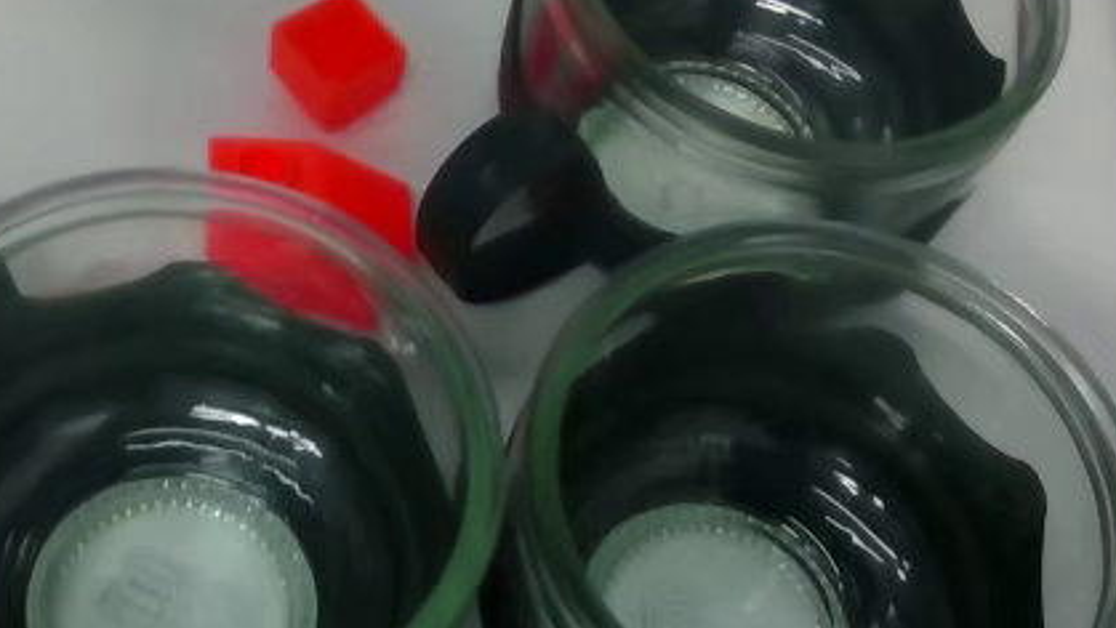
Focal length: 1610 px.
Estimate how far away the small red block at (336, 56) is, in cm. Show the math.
Real span ≈ 1.9 cm
Edge pixels: (300, 11), (375, 104)
Apparent span = sqrt((375 - 300)^2 + (104 - 11)^2) = 119 px
Distance = focal length * real span / apparent span = 1610 * 1.9 / 119 = 25.7 cm
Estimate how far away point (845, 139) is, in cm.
26.4
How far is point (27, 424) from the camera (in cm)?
21.8
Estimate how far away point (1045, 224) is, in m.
0.273
